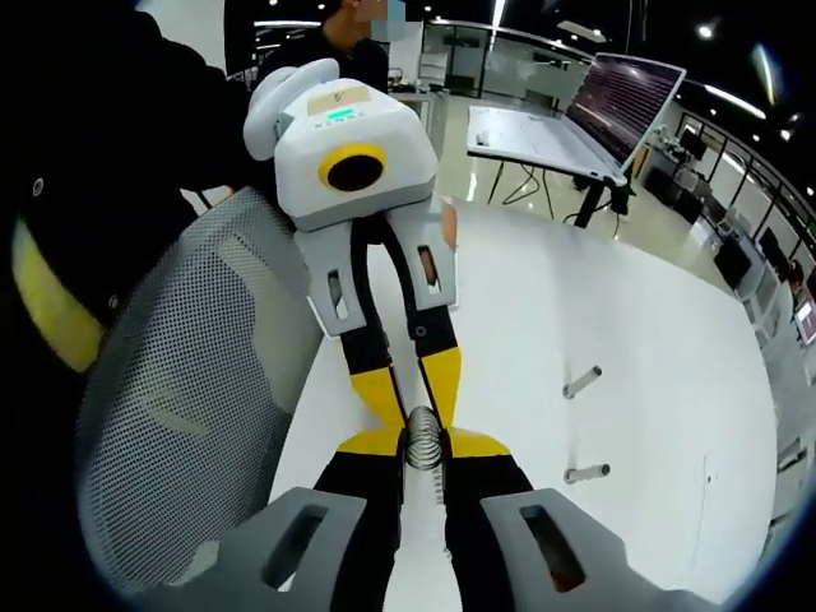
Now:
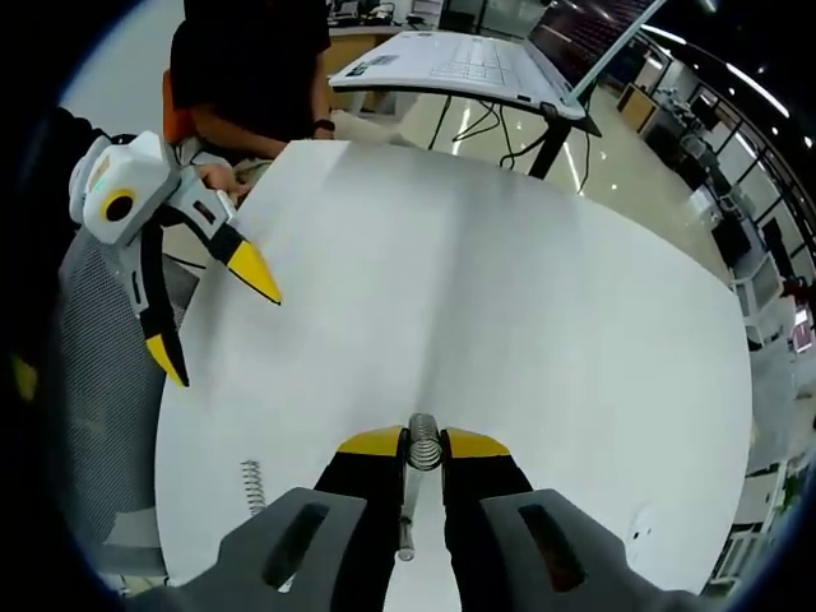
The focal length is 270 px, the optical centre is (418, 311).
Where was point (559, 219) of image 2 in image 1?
[610, 259]
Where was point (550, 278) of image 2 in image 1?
[615, 297]
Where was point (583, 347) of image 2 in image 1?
[644, 339]
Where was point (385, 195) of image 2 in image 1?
[500, 241]
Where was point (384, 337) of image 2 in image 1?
[533, 335]
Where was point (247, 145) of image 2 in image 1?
hidden
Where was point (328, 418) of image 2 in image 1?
[508, 397]
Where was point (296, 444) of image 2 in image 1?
[484, 422]
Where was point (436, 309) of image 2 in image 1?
[559, 317]
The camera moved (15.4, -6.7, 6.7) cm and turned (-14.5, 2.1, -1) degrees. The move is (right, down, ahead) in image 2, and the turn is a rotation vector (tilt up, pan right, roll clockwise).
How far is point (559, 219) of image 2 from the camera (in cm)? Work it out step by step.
In image 1: (610, 259)
Lens distortion: too large to triangulate
Depth ≈ 31.2 cm
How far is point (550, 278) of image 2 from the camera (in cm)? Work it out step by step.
In image 1: (615, 297)
Lens distortion: too large to triangulate
Depth ≈ 27.4 cm
